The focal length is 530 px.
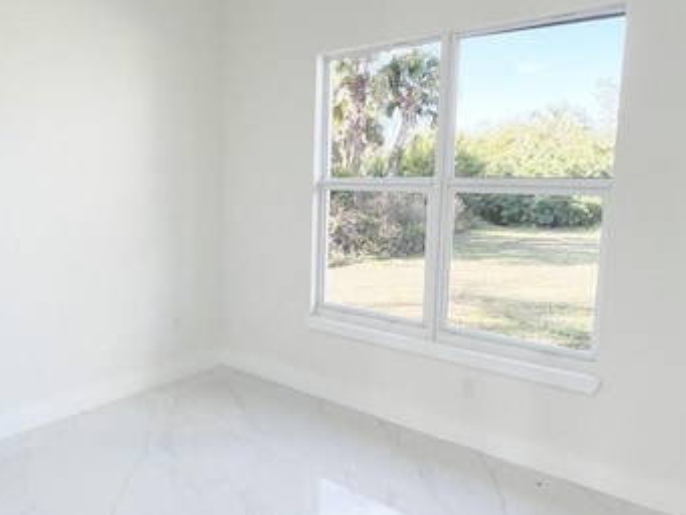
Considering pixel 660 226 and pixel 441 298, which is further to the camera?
pixel 441 298

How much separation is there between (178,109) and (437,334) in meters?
2.15

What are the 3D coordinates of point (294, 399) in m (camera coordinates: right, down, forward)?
(-0.31, 0.87, 3.27)

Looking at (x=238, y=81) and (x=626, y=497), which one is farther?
(x=238, y=81)

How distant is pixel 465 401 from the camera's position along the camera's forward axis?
9.10 ft

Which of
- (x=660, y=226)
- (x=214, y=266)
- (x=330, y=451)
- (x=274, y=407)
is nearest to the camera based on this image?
(x=660, y=226)

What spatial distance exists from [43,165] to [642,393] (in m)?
3.07

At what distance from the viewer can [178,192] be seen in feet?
11.2

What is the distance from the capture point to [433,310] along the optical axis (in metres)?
2.94

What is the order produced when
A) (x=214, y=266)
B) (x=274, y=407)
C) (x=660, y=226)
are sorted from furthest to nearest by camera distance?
(x=214, y=266)
(x=274, y=407)
(x=660, y=226)

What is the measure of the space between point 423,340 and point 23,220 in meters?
2.23

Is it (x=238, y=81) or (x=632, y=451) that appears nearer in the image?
(x=632, y=451)

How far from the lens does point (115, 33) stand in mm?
2923

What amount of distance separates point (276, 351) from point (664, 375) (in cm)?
218

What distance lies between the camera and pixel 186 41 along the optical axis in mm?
3310

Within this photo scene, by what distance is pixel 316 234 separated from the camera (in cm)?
333

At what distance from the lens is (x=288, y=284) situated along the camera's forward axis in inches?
135

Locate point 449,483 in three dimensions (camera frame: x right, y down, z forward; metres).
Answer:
(0.46, 1.01, 2.43)

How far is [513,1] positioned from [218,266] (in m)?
2.47

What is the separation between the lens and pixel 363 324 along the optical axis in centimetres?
323

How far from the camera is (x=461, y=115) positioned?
9.11 ft

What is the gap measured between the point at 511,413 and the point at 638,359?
0.62 meters

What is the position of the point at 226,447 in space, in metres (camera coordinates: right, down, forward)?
(-0.60, 0.95, 2.64)
